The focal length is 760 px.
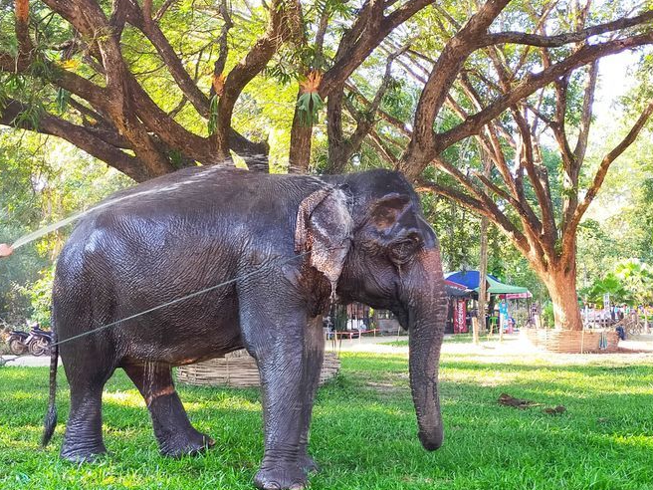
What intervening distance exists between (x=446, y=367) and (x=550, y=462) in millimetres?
10240

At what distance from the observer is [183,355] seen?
5317 millimetres

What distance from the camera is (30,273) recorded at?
2980 centimetres

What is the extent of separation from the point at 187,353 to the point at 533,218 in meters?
14.9

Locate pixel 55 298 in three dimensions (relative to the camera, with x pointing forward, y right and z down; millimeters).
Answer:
(5439, -1982, 390)

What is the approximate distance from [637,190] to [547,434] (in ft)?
113

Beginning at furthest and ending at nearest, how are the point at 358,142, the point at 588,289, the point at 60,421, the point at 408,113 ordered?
the point at 588,289, the point at 408,113, the point at 358,142, the point at 60,421

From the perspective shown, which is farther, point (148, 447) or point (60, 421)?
point (60, 421)

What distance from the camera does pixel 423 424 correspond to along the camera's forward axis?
15.5ft

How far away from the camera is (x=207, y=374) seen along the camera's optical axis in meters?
10.8

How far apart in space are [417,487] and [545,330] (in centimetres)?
1729

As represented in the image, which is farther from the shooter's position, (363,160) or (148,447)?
(363,160)

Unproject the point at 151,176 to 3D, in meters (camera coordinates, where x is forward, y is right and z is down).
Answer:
(9.81, -2.28, -0.89)

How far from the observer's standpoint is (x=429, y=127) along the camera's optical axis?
9.73m

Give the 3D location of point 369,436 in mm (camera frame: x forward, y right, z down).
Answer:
(6583, 367, 1658)

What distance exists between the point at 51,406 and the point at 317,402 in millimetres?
3967

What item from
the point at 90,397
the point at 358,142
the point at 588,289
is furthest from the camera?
the point at 588,289

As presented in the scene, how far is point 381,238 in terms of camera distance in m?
4.97

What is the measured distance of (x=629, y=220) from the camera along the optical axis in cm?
4408

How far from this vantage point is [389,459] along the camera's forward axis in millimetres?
5498

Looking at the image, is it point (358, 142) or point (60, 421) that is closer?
point (60, 421)

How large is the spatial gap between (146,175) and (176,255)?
524 centimetres

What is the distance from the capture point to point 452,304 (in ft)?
124
